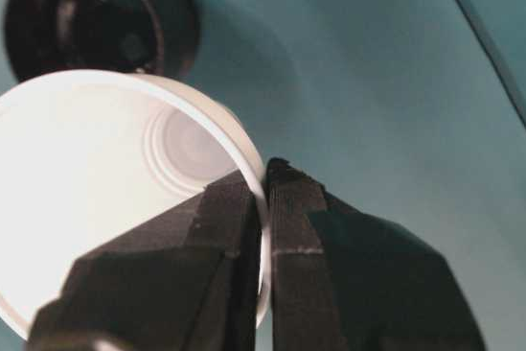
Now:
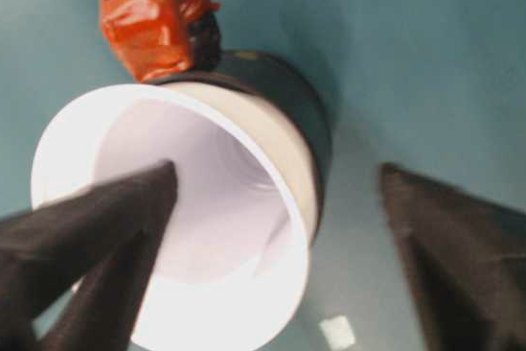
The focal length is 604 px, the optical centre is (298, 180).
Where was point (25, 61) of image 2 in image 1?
out of view
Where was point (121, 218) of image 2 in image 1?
on the gripper
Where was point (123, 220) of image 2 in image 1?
on the gripper
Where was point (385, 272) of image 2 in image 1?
[258, 136]
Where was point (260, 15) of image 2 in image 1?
out of view
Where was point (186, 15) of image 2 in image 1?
out of view
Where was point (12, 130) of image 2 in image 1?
out of view
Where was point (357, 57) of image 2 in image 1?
out of view
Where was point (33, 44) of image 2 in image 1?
out of view
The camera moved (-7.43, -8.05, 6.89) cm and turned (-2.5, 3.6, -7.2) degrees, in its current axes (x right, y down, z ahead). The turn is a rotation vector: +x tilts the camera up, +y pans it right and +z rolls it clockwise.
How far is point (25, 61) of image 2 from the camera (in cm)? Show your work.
In image 1: out of view, so can't triangulate
Depth by eye ≈ 24.0 cm
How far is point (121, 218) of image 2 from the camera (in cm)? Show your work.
In image 1: it moves with the camera, so can't triangulate
Depth by eye ≈ 9.4 cm
